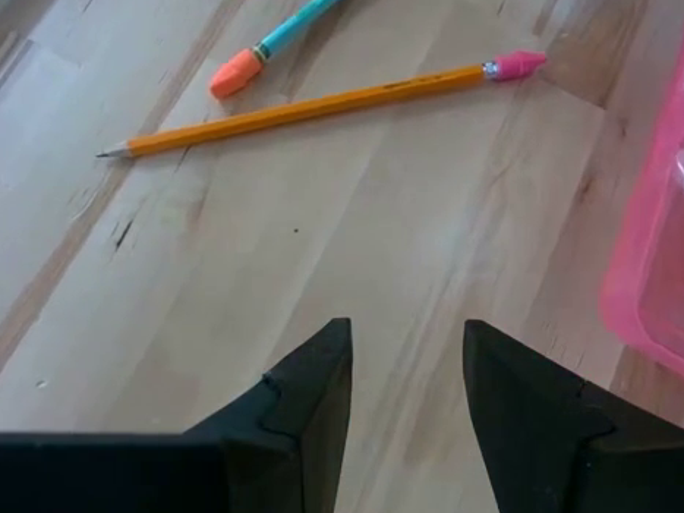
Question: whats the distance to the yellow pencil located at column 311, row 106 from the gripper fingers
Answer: 13.0 cm

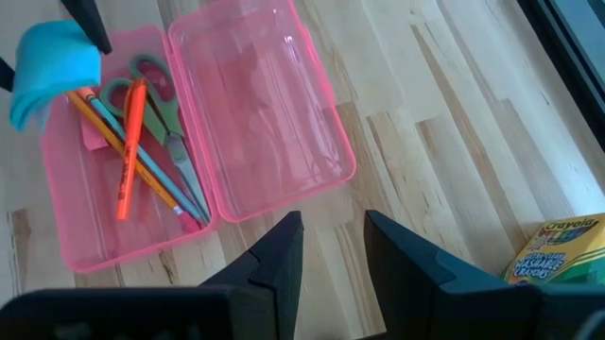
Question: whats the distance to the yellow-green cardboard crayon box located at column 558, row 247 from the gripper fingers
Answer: 25.0 cm

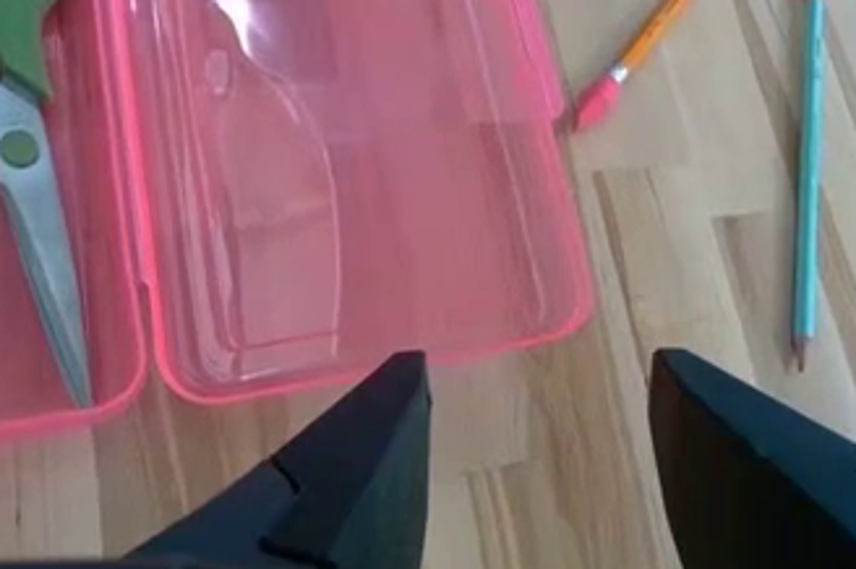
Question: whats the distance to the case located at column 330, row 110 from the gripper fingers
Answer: 20.0 cm

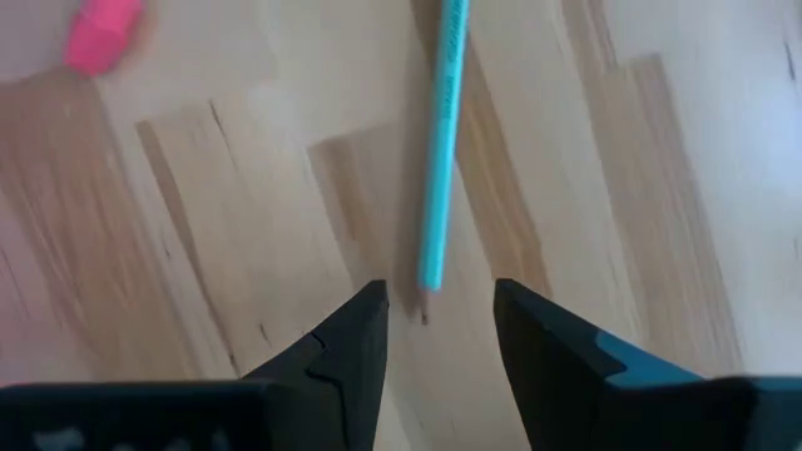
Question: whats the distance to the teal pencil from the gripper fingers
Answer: 4.2 cm

